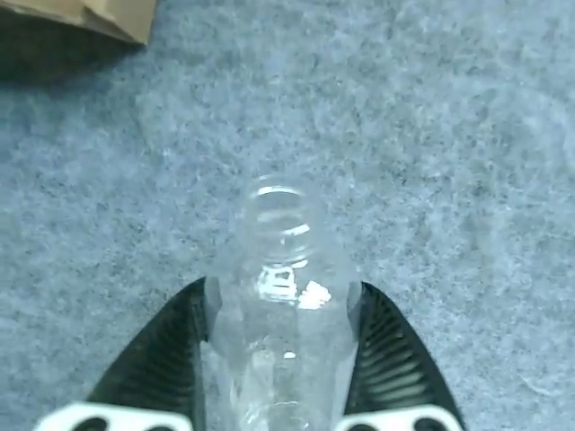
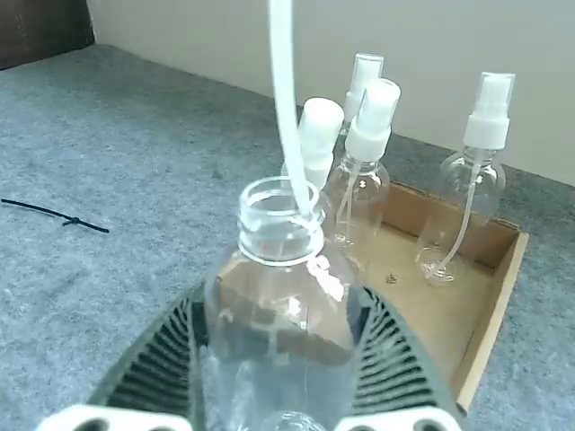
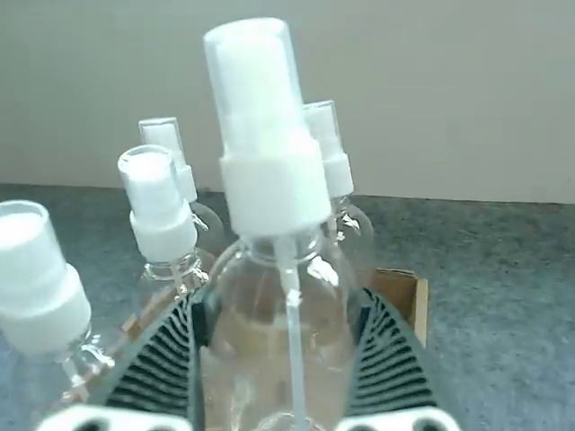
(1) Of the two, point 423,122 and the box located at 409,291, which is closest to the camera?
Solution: The box located at 409,291.
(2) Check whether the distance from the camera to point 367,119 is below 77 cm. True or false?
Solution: True.
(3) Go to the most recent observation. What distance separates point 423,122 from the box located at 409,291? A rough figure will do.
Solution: 18 cm.
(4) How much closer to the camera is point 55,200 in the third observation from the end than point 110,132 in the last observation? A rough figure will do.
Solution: 30 cm.
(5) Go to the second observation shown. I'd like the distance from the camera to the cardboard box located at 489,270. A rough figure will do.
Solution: 31 cm.
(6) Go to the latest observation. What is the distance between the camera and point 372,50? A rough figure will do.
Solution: 34 cm.
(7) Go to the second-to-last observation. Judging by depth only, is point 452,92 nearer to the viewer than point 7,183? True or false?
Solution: False.
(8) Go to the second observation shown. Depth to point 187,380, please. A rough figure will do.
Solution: 9 cm.
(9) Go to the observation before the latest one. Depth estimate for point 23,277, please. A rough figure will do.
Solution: 28 cm.
